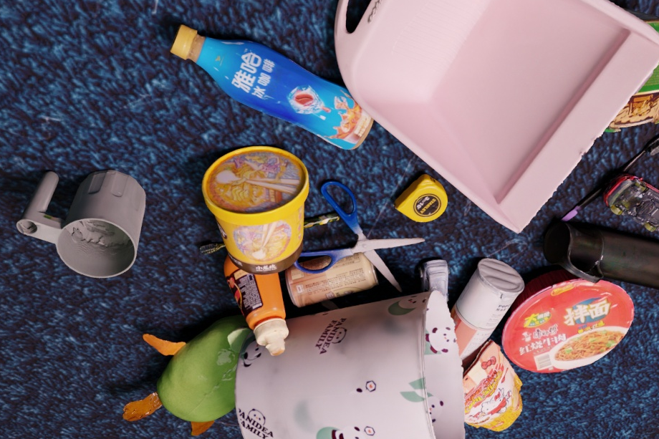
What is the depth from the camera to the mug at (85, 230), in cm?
74.6
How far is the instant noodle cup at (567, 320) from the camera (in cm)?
97.5
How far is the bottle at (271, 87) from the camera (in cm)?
69.4
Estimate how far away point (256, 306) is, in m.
0.791
